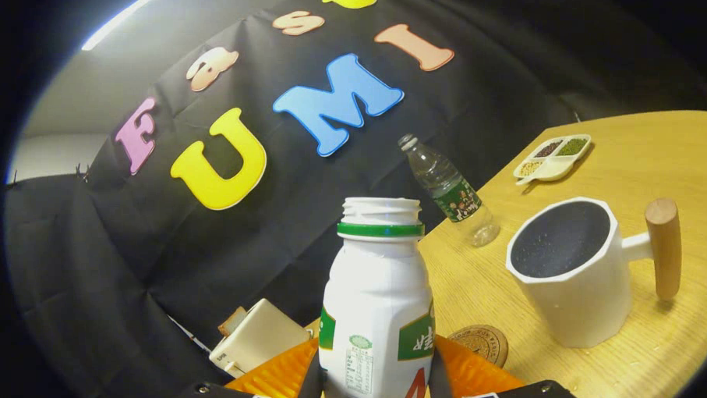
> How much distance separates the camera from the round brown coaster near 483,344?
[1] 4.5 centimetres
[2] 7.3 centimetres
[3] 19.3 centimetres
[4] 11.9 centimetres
3
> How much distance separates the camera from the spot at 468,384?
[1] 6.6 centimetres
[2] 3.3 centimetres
1
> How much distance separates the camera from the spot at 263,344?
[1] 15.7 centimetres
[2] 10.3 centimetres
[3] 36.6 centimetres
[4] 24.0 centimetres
3
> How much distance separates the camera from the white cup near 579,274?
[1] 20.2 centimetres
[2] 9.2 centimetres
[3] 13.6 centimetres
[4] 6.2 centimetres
2
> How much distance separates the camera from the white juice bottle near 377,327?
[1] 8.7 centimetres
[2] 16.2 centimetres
1
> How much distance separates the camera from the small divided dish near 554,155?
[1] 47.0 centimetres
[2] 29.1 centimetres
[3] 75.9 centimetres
1
